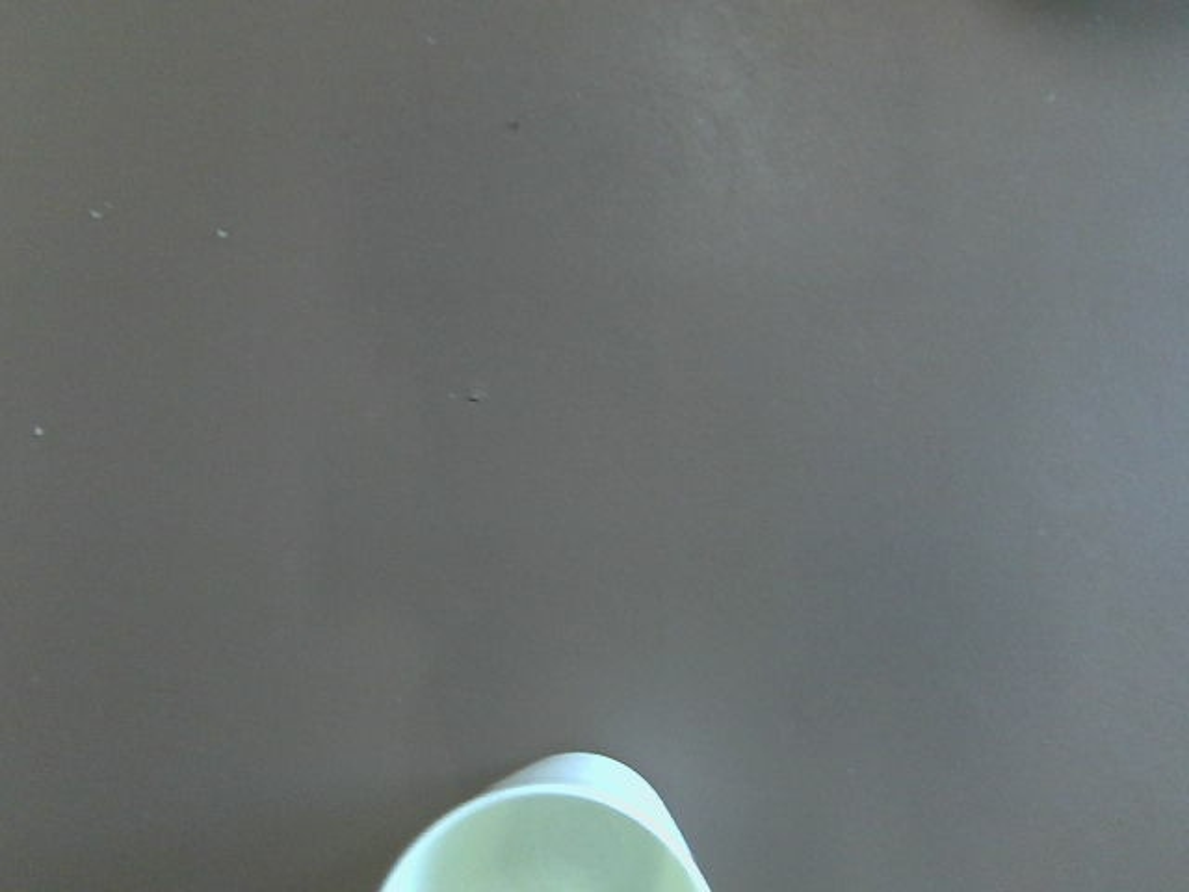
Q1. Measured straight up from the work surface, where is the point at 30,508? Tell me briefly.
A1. It's 0.0 cm up.

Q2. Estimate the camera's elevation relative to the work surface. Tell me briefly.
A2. The camera is at 27.0 cm.

